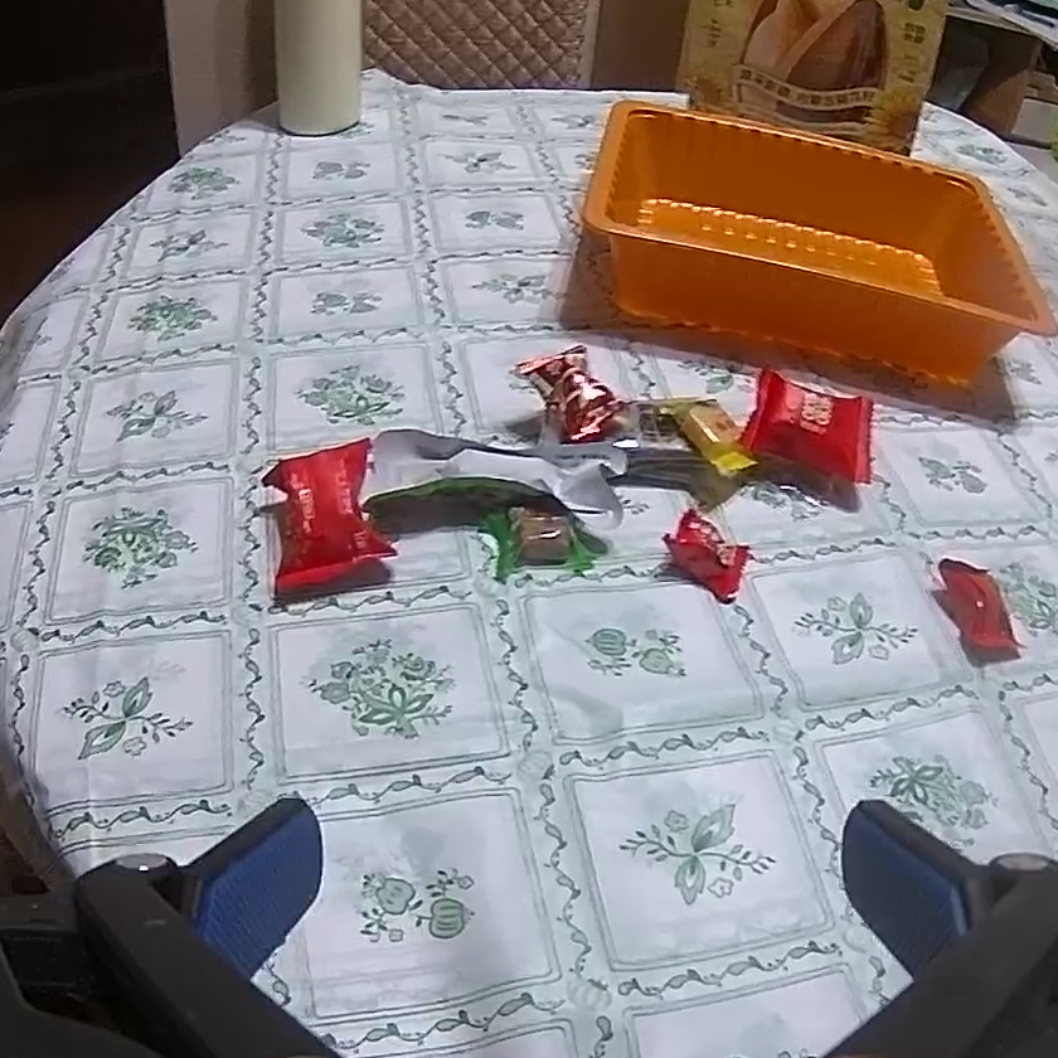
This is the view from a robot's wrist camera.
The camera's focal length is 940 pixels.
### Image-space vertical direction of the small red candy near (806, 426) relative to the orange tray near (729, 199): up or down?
down

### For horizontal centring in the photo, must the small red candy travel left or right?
left

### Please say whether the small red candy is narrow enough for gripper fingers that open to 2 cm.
Nope.

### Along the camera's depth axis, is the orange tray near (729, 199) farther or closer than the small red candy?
farther

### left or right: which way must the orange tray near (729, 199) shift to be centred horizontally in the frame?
left

